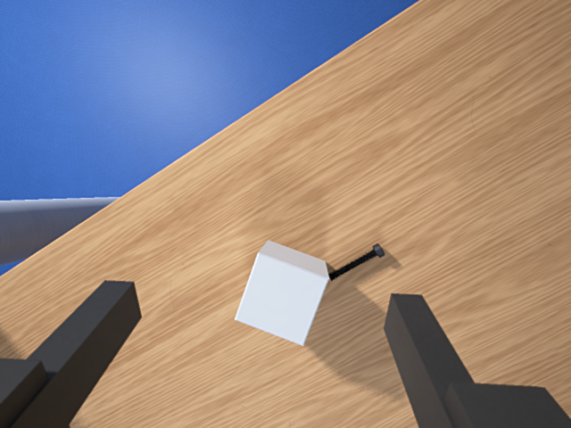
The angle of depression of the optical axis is 84 deg.
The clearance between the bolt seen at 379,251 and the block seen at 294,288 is 0.6 cm.
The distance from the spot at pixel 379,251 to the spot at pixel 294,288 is 8.7 cm.
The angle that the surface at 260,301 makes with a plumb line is 90 deg.
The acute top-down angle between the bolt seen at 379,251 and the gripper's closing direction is 33 deg.
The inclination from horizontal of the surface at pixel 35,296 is 0 deg.
